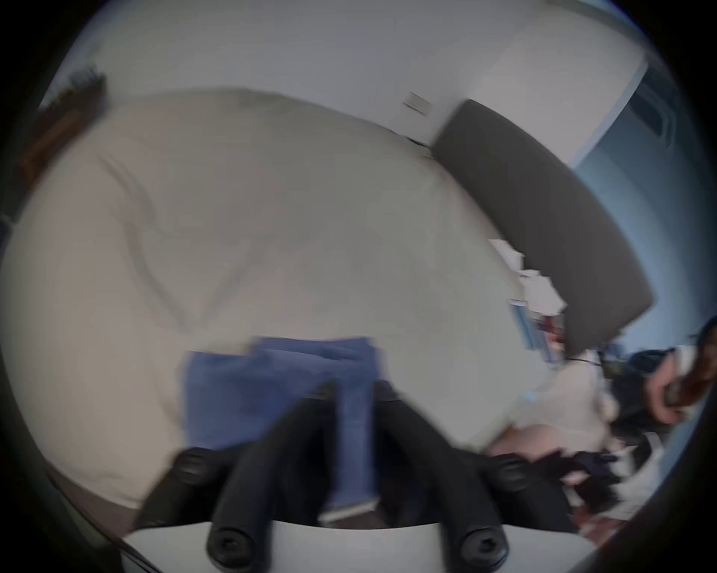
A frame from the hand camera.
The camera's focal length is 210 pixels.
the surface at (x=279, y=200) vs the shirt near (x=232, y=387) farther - the surface at (x=279, y=200)
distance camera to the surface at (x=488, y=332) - 43.3 centimetres
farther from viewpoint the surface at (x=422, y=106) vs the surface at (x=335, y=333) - the surface at (x=422, y=106)
